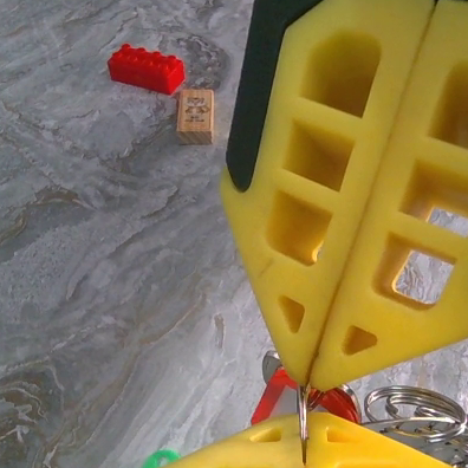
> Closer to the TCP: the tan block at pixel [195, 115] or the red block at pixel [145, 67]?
the tan block
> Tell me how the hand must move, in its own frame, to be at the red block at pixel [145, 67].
0.145 m to the left / 0.054 m up / 0.395 m forward
